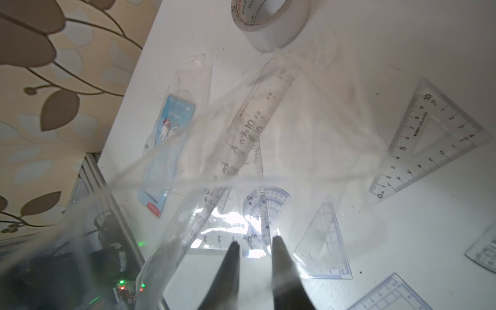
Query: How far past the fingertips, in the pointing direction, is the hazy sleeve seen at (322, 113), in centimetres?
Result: Looks like 14.7 centimetres.
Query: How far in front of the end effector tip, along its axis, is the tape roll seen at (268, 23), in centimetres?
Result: 18.4 centimetres from the fingertips.
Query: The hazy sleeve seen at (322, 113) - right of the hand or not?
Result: yep
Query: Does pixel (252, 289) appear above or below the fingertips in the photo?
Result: Pixel (252, 289) appears below the fingertips in the photo.
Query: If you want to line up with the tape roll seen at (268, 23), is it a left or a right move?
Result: I'd say right.
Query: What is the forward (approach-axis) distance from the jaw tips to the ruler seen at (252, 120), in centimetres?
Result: 18.5 centimetres.
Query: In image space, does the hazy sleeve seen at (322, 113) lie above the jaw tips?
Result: Yep.
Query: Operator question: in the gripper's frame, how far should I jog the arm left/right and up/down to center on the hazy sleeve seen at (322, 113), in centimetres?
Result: It's 8.3 centimetres to the right and 3.3 centimetres up.
